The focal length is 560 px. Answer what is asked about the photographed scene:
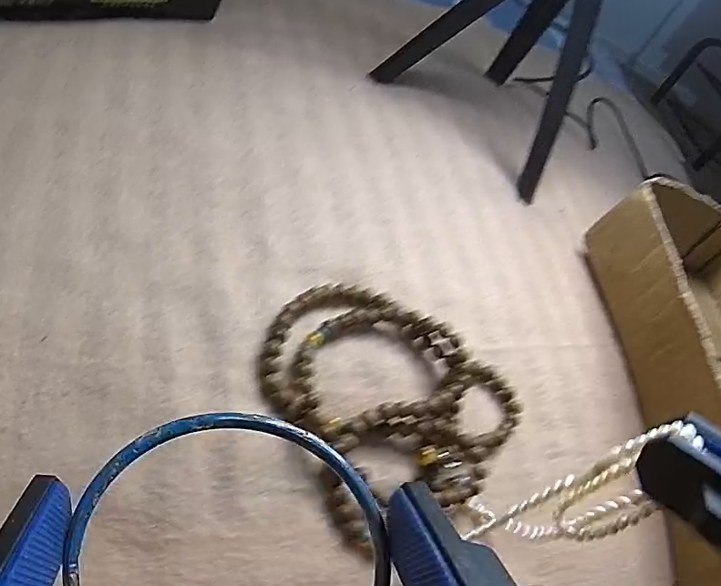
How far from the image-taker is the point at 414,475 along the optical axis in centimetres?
20.2

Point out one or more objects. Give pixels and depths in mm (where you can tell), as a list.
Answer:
- thin blue bangle (132,447)
- long brown bead string (369,379)
- black tripod (573,52): 299 mm

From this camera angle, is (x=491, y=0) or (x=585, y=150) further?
(x=585, y=150)

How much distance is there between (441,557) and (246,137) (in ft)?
0.723

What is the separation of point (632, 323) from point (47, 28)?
0.361m

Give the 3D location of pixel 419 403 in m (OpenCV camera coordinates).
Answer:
(0.023, 0.040, 0.206)

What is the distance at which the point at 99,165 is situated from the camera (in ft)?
0.708

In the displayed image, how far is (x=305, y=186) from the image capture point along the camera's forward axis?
0.849 ft

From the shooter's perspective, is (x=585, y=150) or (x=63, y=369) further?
(x=585, y=150)

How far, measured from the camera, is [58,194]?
20.0 centimetres

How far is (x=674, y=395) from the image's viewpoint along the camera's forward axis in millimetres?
257

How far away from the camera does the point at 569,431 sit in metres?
0.250

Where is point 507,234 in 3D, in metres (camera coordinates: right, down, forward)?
(0.084, -0.033, 0.309)

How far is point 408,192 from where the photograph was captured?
0.289 meters

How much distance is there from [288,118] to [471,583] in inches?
9.81

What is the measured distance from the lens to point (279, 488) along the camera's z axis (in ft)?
0.581

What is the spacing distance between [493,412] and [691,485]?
0.380 ft

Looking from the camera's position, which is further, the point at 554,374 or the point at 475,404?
the point at 554,374
